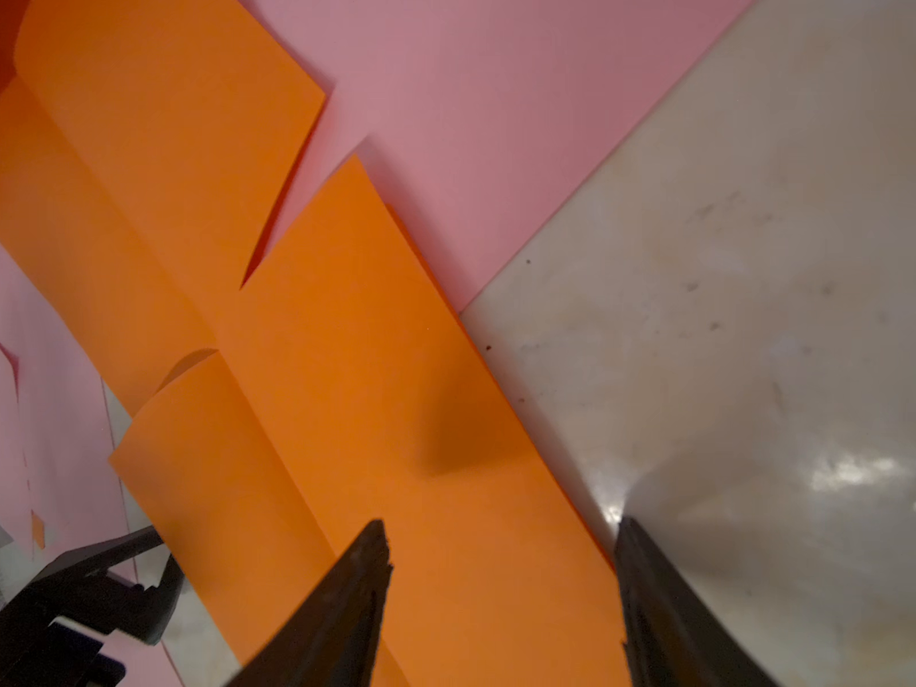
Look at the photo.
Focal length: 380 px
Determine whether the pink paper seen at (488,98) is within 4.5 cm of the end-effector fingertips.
no
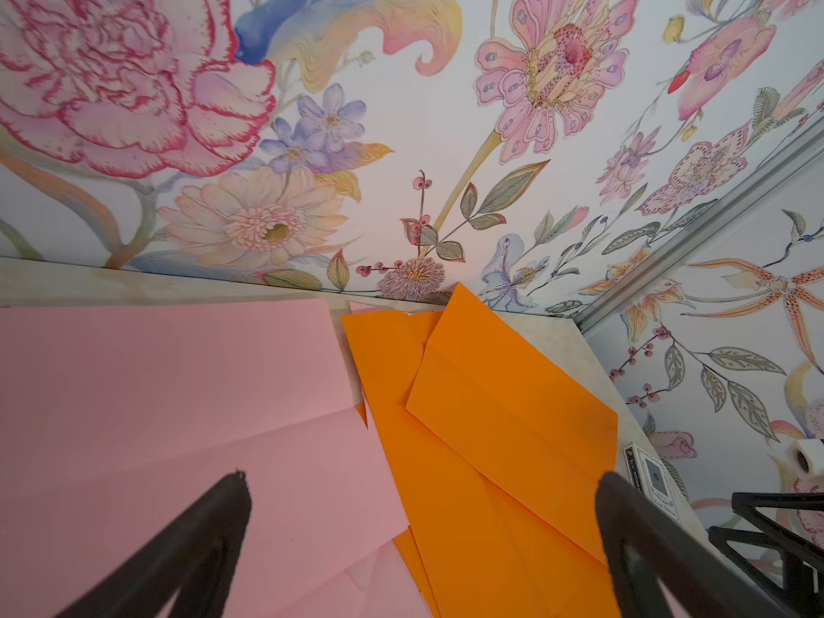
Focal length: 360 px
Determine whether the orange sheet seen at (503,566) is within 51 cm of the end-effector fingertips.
yes
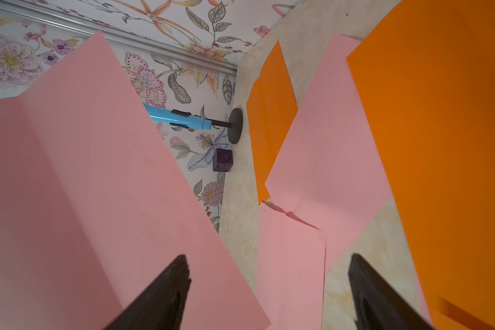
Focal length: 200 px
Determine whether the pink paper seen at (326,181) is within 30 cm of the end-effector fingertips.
yes
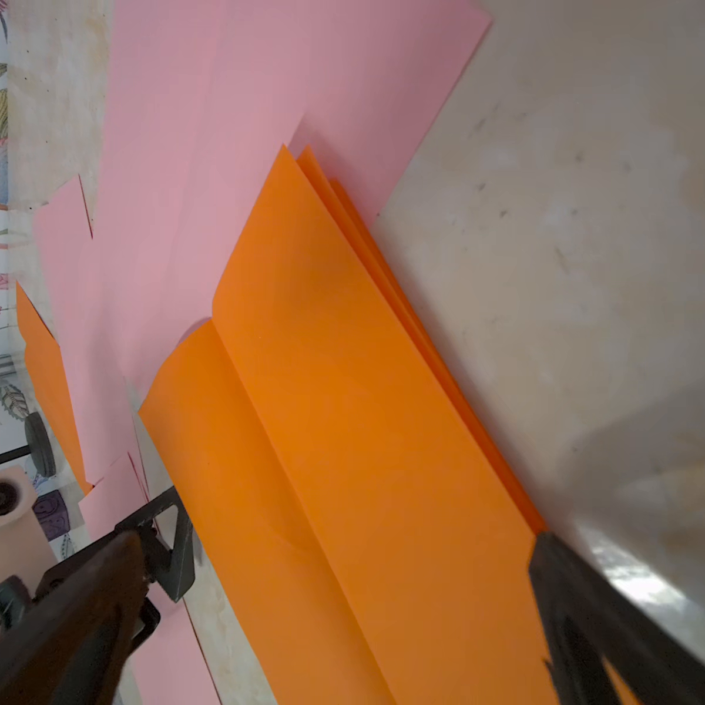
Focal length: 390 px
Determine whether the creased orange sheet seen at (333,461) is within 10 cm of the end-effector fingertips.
yes
